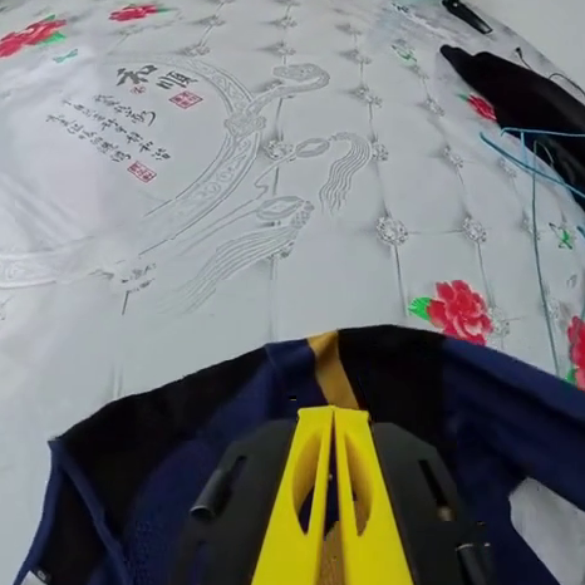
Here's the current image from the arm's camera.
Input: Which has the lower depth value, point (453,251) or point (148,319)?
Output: point (148,319)
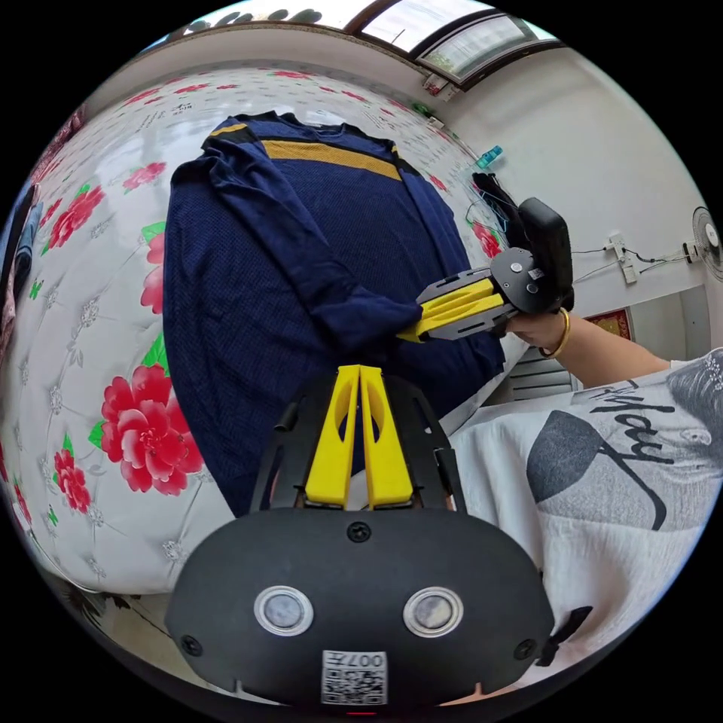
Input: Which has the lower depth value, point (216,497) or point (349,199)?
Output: point (216,497)
